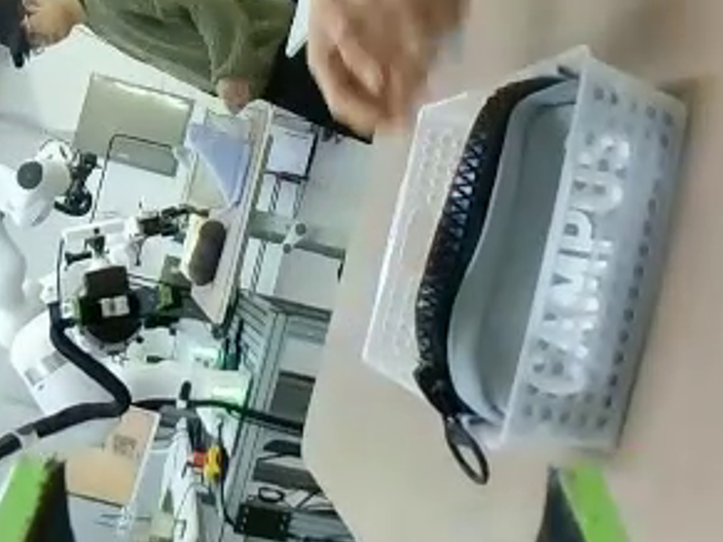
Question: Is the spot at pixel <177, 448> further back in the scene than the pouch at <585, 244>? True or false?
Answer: True

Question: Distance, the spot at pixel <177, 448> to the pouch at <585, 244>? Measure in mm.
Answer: 2671 mm

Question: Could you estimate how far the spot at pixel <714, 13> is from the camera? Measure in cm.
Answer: 46.3 cm

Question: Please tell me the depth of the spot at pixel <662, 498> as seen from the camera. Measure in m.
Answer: 0.424 m

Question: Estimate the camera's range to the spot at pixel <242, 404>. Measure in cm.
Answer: 233.1 cm

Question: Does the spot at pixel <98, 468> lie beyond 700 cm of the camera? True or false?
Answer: False

